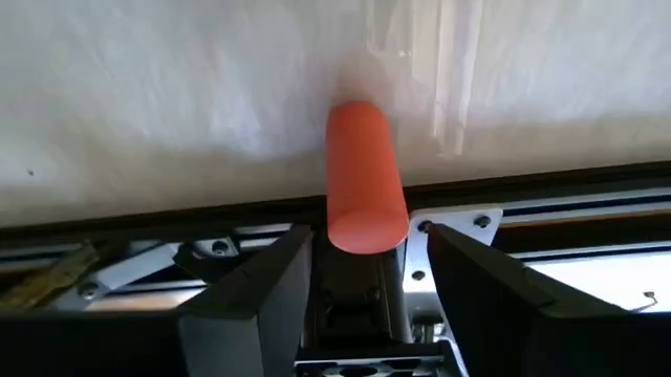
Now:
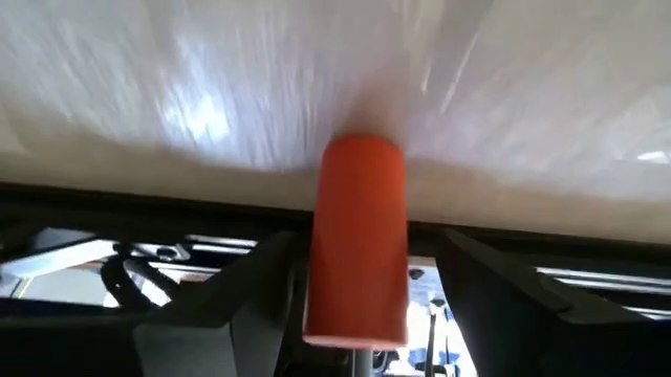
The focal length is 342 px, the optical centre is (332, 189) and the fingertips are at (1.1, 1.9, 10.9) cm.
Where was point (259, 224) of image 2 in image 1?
[288, 213]
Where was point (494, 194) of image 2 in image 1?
[471, 139]
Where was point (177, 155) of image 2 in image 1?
[224, 153]
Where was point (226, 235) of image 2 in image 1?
[265, 222]
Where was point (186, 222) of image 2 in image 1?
[231, 220]
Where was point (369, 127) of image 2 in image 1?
[353, 94]
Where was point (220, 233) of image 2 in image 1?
[261, 222]
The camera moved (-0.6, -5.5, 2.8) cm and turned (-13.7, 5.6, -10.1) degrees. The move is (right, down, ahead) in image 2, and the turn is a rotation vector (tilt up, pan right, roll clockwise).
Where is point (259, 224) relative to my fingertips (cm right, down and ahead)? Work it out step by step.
Match in image 1: (288, 213)
Lens distortion: small
Without the rotation = (288, 213) rotated by (13.7, -5.6, 10.1) degrees = (256, 119)
Disparity in y = 119 − 224 = -105 px
Pixels from centre = 119 − 189 = -70 px
Depth = (focal length × move down − pixels from centre × move ahead) / disparity = (342 × (-5.5) − (-70) × 2.8) / (-105) = (-1881 − (-196)) / (-105) = -1685 / (-105) = 16.0 cm
Right of the camera = (x − centre x) × depth / focal length = (259 − 332) × 16.0 / 342 = -3.4 cm
Down from the camera = (y − centre y) × depth / focal length = (224 − 189) × 16.0 / 342 = 1.6 cm
From the fingertips = (right, down, depth) − fingertips = (-3.4, 1.6, 16.0) − (1.1, 1.9, 10.9) = (-4.5, -0.3, 5.1) cm
Would closing now pinch that exact spot? no
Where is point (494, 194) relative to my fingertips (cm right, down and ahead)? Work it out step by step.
Match in image 1: (471, 139)
Lens distortion: small
Without the rotation = (471, 139) rotated by (13.7, -5.6, 10.1) degrees = (454, 78)
Disparity in y = 78 − 194 = -116 px
Pixels from centre = 78 − 189 = -111 px
Depth = (focal length × move down − pixels from centre × move ahead) / disparity = (342 × (-5.5) − (-111) × 2.8) / (-116) = (-1881 − (-310.8)) / (-116) = -1570.2 / (-116) = 13.5 cm
Right of the camera = (x − centre x) × depth / focal length = (494 − 332) × 13.5 / 342 = 6.4 cm
Down from the camera = (y − centre y) × depth / focal length = (194 − 189) × 13.5 / 342 = 0.2 cm
From the fingertips = (right, down, depth) − fingertips = (6.4, 0.2, 13.5) − (1.1, 1.9, 10.9) = (5.3, -1.7, 2.6) cm
Would closing now pinch that exact spot? no
